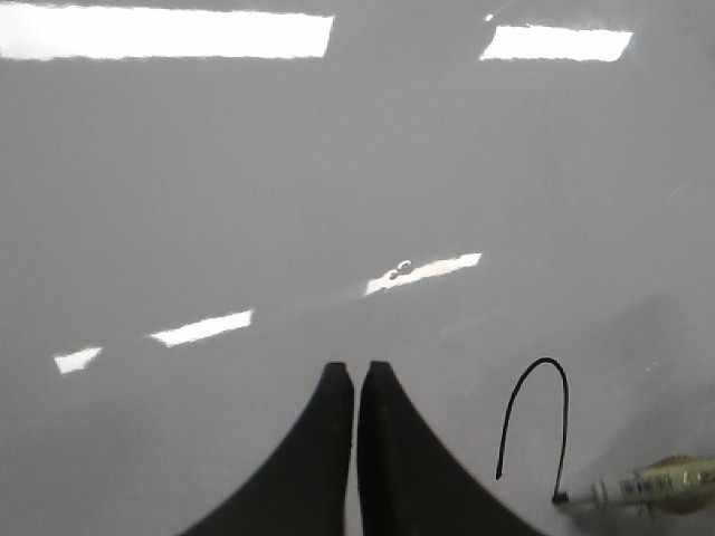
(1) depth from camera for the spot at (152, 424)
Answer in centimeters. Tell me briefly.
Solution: Maybe 20.0 centimetres.
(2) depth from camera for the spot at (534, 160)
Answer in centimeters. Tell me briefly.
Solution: Maybe 33.2 centimetres.
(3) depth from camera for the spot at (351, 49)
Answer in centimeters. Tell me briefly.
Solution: Maybe 27.7 centimetres.
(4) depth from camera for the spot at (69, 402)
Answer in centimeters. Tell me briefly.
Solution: Maybe 18.9 centimetres.
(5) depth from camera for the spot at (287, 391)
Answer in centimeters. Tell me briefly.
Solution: Maybe 22.7 centimetres.
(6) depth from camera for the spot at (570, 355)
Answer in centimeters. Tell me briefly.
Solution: Maybe 31.2 centimetres.
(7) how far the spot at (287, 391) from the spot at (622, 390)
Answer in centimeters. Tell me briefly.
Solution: I'd say 21.2 centimetres.
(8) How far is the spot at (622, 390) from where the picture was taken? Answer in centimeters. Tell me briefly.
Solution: Roughly 32.8 centimetres.
